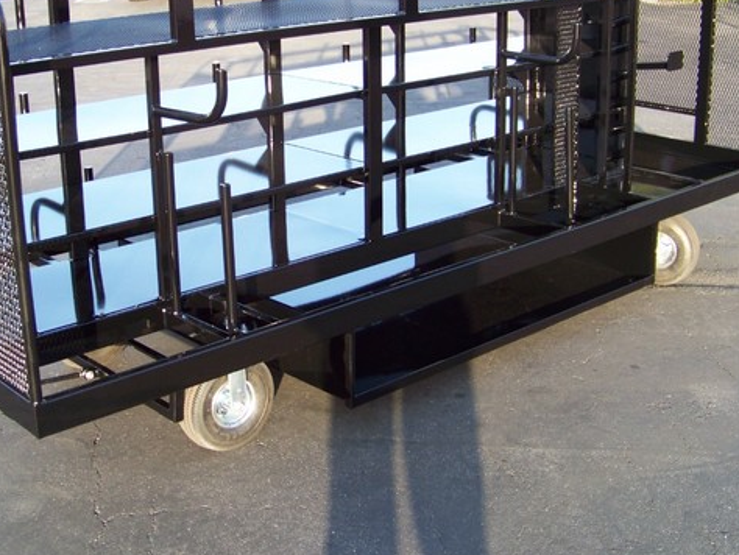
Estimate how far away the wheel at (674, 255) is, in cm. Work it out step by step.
Opposite edges: (679, 215), (676, 284)
Real size ≈ 26.6 cm
Size in the image = √((679 - 676)² + (284 - 215)²) = 69 px
Focal length ≈ 1130 px
Distance = focal length × real size / size in the image = 1130 × 26.6 / 69 = 435.6 cm
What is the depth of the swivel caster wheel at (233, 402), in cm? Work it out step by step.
Opposite edges: (182, 406), (273, 406)
Real size ≈ 25.2 cm
Size in the image = 273 - 182 = 91 px
Distance = focal length × real size / size in the image = 1130 × 25.2 / 91 = 312.9 cm
